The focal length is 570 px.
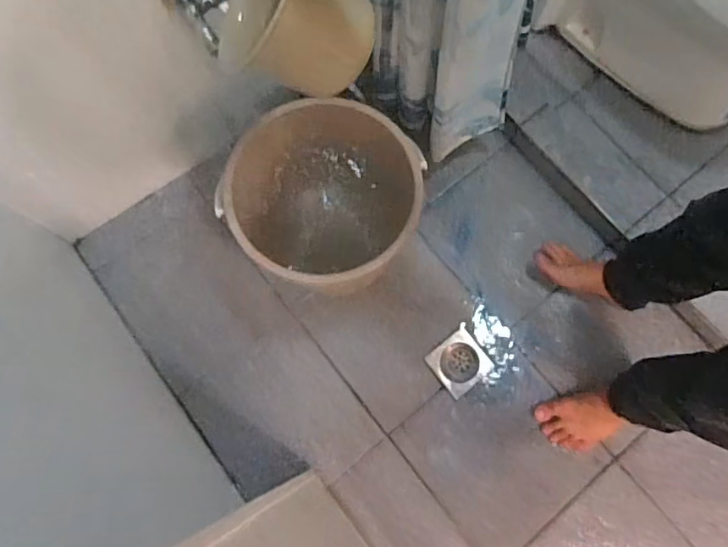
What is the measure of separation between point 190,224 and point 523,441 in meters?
0.744

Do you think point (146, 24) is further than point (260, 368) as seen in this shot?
No

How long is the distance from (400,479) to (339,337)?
10.59 inches

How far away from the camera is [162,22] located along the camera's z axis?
816 millimetres

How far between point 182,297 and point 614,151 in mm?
906

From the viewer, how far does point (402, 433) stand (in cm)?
103.9

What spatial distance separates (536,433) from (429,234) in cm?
41.7

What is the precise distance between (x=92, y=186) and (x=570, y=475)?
3.197ft

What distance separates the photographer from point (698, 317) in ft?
3.272

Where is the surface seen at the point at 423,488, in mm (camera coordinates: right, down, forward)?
(107, 367, 1010)

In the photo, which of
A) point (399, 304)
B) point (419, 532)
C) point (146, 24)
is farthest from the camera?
point (399, 304)

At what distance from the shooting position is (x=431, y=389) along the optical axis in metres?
1.057

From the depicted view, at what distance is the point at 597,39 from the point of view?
3.801ft

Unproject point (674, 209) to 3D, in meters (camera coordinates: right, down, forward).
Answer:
(0.609, -0.127, 1.071)

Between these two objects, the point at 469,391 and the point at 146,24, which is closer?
the point at 146,24

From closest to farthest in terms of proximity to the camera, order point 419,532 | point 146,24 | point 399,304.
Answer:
point 146,24, point 419,532, point 399,304

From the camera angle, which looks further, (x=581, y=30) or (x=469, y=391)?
(x=581, y=30)

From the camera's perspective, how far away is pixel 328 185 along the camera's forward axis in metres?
1.025

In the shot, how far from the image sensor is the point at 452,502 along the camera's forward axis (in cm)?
100.5

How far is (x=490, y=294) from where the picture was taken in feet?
3.625

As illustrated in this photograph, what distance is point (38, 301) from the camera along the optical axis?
1.048 meters

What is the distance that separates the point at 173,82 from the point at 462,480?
822 millimetres

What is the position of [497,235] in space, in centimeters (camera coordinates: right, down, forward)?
(27.2, -7.9, 113.5)
